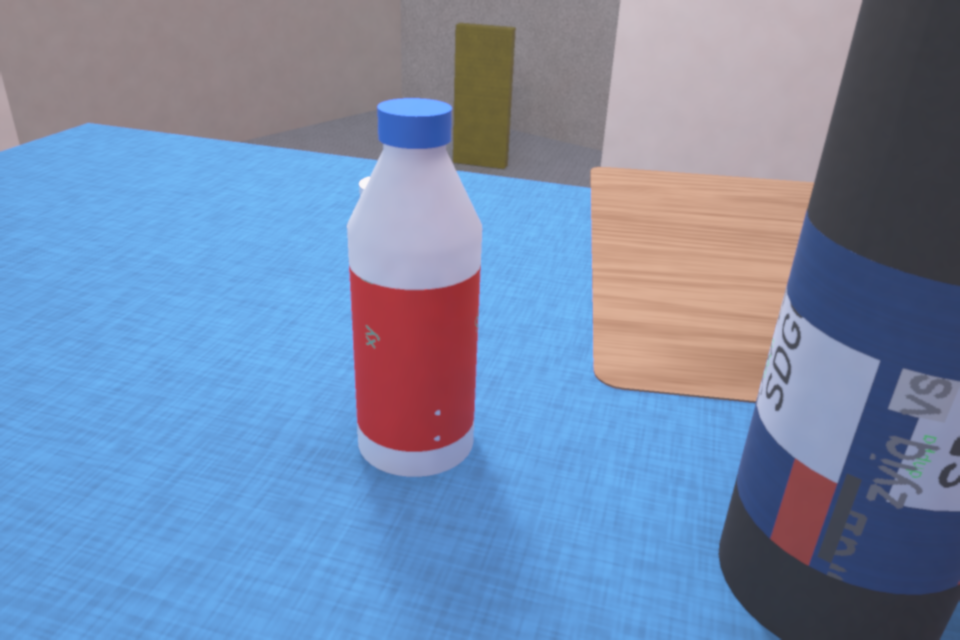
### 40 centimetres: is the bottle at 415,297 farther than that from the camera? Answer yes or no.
No.

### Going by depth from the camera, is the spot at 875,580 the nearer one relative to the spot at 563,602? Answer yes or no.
Yes.

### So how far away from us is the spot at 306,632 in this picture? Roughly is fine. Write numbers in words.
Twenty-eight centimetres.

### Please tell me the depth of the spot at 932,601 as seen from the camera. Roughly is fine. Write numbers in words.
Twenty-six centimetres.

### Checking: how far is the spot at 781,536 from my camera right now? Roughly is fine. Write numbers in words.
Twenty-seven centimetres.

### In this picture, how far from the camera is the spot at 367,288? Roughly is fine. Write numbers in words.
Thirty-two centimetres.

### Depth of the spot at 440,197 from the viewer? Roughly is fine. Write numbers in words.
Thirty-one centimetres.

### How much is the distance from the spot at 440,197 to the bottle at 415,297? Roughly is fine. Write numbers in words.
Four centimetres.

